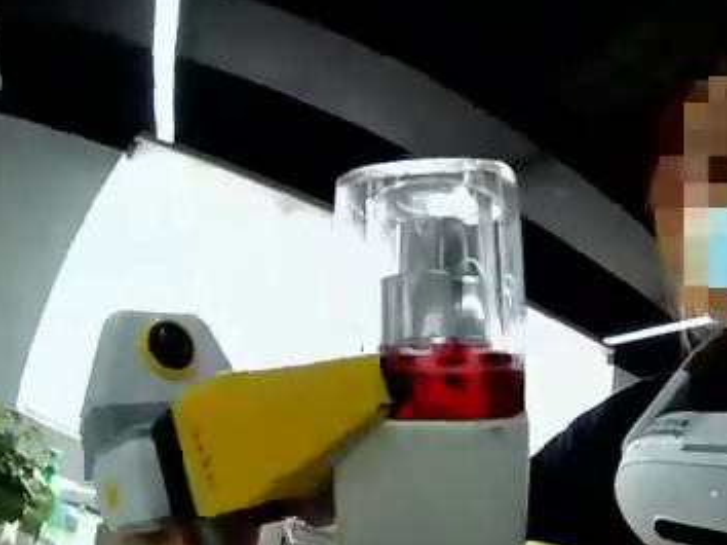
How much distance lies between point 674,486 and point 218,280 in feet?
8.293

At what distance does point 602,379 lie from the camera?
3.367 meters

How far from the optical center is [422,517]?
0.071 m

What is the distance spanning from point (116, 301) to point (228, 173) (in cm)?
105.8

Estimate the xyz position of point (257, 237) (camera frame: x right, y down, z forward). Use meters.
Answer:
(-0.654, -0.228, 2.637)

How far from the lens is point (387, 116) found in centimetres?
227.1

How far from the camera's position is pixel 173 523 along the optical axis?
0.304 ft

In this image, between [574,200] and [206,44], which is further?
[574,200]

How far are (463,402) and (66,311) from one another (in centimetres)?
268.6

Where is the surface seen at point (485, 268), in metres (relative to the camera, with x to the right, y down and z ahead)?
(0.024, -0.001, 0.083)

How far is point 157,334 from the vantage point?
0.170 m

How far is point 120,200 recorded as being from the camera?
2.407 metres

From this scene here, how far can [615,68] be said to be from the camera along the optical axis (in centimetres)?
160.3

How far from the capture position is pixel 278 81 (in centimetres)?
218.9

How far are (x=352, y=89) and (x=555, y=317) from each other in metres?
2.416

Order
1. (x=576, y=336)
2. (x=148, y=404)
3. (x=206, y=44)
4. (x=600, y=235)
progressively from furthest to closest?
(x=576, y=336)
(x=600, y=235)
(x=206, y=44)
(x=148, y=404)

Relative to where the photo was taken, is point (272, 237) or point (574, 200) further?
point (272, 237)

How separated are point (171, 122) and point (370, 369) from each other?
2457 mm

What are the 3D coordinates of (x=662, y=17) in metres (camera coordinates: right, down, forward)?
(1.162, -1.158, 1.267)

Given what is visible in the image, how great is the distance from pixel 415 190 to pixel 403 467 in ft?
0.178

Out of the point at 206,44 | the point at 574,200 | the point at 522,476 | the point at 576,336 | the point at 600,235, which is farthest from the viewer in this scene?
the point at 576,336

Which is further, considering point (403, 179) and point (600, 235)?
point (600, 235)

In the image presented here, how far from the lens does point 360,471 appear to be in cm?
7.5
